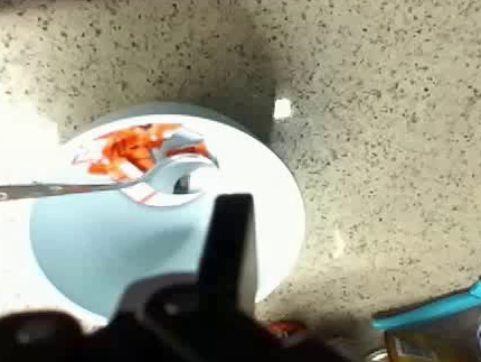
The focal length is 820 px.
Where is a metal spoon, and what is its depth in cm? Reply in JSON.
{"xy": [168, 178], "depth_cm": 58.5}
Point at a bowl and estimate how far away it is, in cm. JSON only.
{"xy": [113, 240], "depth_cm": 60.1}
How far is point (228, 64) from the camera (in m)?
0.566
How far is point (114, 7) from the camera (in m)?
0.528
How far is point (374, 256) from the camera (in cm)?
69.3
